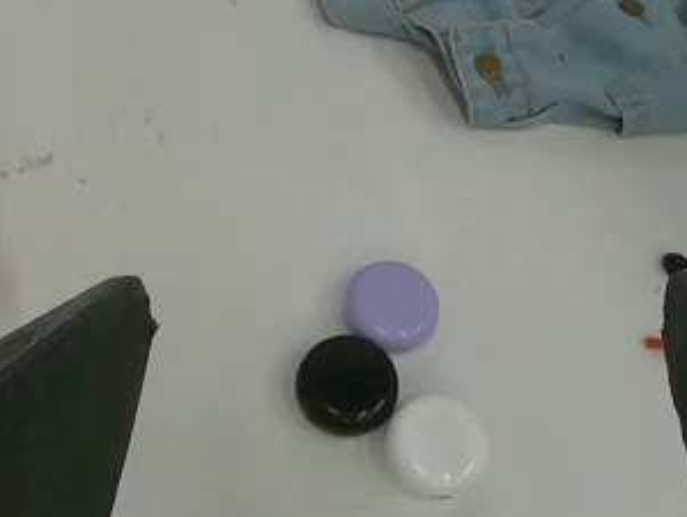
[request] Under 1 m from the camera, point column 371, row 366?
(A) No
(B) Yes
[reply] B
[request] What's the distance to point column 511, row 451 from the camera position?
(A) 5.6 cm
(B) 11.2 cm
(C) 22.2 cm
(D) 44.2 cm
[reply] D
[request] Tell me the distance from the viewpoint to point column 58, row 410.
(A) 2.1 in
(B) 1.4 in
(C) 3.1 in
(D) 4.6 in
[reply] D
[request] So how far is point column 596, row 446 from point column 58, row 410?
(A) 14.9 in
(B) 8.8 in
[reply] A
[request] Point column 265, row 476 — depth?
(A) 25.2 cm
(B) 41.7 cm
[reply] B
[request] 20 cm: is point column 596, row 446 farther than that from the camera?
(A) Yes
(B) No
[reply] A
